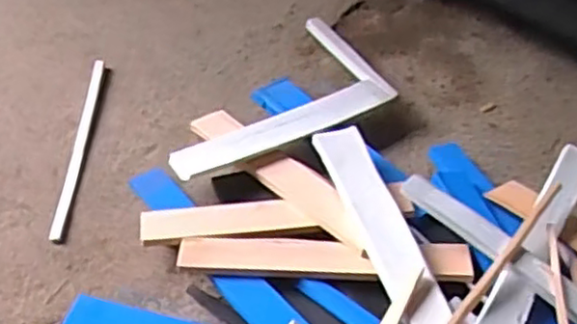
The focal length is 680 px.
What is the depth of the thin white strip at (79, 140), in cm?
79.3
